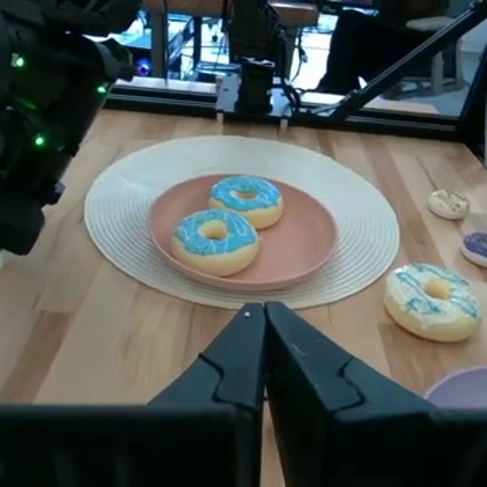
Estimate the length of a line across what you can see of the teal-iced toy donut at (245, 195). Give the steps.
True size: about 8.2 cm
Opposite edges: (217, 183), (281, 214)
Size in pixels = sqrt((281 - 217)^2 + (214 - 183)^2) = 71 px
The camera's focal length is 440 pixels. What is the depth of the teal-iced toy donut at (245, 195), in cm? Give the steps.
Depth = focal length * true size / size in pixels = 440 * 8.2 / 71 = 50.8 cm
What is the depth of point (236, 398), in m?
0.061
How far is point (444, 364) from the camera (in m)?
0.356
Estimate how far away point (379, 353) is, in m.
0.361
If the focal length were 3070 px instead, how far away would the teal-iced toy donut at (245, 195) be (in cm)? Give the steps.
Depth = focal length * true size / size in pixels = 3070 * 8.2 / 71 = 354.6 cm
